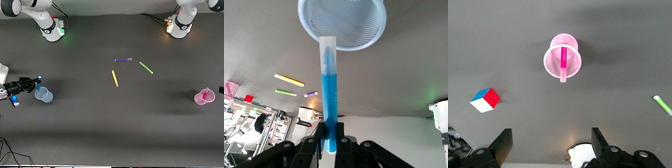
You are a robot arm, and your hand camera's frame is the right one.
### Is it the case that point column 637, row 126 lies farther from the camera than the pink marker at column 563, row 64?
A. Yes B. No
A

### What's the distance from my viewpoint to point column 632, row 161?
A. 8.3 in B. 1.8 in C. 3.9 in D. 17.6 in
C

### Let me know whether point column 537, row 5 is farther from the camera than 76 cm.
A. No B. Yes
A

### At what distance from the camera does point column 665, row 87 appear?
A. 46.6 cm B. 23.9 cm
A

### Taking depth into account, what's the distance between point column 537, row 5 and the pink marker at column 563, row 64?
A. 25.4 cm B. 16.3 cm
B

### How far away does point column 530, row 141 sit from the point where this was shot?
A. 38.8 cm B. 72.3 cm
B

